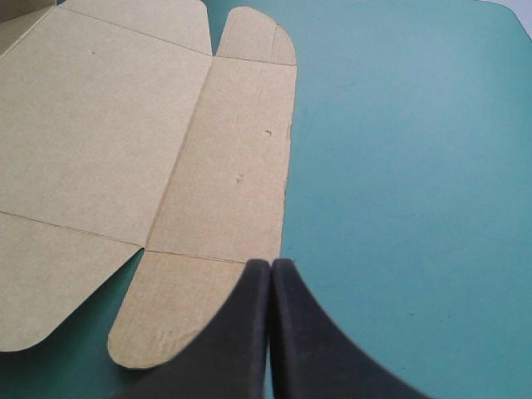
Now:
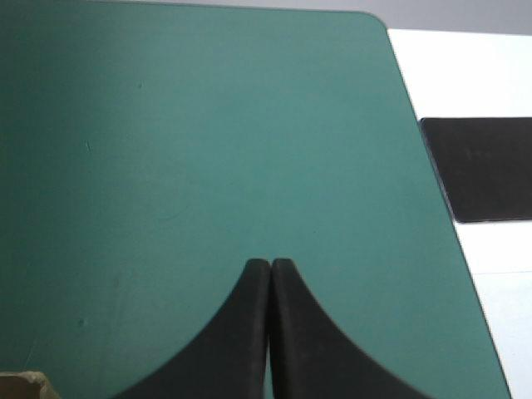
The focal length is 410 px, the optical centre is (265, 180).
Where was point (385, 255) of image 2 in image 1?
[527, 130]
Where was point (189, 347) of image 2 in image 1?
on the gripper
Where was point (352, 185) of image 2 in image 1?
[493, 89]
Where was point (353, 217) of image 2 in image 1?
[496, 105]
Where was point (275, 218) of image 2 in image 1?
[427, 95]
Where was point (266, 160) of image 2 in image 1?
[416, 64]
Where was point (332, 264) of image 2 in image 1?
[480, 127]
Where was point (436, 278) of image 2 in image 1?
out of view
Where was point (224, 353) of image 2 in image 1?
on the gripper
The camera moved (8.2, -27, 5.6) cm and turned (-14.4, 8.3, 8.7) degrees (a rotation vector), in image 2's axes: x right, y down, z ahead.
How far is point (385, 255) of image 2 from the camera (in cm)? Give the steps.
Same point in image 1: (527, 130)
Lens distortion: small
Without the rotation = (527, 130) rotated by (14.4, -8.3, -8.7) degrees = (448, -7)
Disparity in y = -7 − 255 = -262 px
Pixels from centre = -7 − 180 = -187 px
Depth = (focal length × move down − pixels from centre × move ahead) ÷ disparity = (410 × (-27) − (-187) × 5.6) ÷ (-262) = (-11070 − (-1047.2)) ÷ (-262) = -10022.8 ÷ (-262) = 38.3 cm
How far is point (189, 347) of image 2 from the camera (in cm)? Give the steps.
Same point in image 1: it moves with the camera, so can't triangulate
Depth ≈ 7.5 cm
